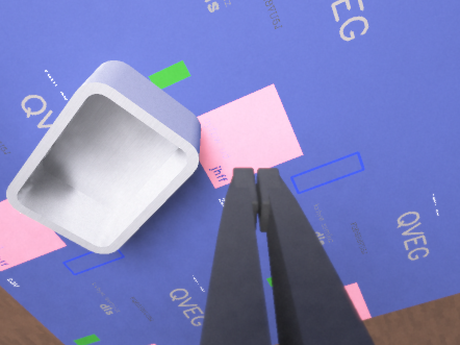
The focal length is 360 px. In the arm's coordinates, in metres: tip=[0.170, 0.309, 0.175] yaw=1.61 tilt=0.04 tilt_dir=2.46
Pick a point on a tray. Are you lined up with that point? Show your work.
Tray: at (108, 159)
Where the gripper would land: (232, 51)
Gap right in the image: about -0.092 m
Gap up in the image: about -0.083 m
Image right, in the arm's axes = (cos(yaw), sin(yaw)) = (cos(1.61), sin(1.61)) = (-0.039, 0.999)
Image up, in the arm's axes = (-sin(yaw), cos(yaw)) = (-0.999, -0.039)
Move = gap right * image right + gap up * image up = -0.092 * (-0.039, 0.999) + (-0.083) * (-0.999, -0.039) = (0.087, -0.089) m
Goal = tip + move = (0.170, 0.309) + (0.087, -0.089) = (0.257, 0.220) m
Length of the move = sqrt(0.087^2 + (-0.089)^2) = 0.124 m
Lined up (within 0.02 m)? 0.124 >= 0.02, so no
